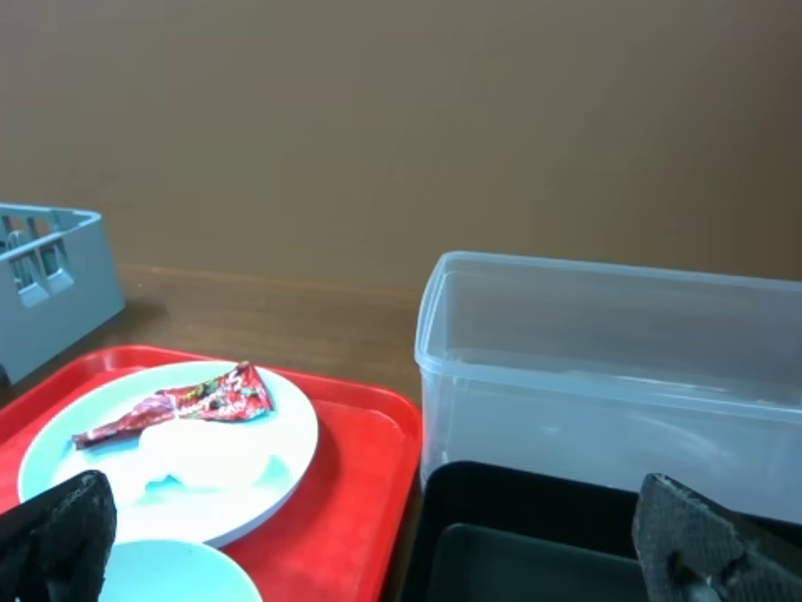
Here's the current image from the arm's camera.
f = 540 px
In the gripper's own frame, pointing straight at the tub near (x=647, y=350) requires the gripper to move down.
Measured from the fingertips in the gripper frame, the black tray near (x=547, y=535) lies 9.9cm right, 18.4cm down and 15.7cm forward.
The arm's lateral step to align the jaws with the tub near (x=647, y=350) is 22.5cm right.
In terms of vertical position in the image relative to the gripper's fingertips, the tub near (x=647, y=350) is further up.
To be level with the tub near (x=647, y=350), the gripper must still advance 32.2cm.
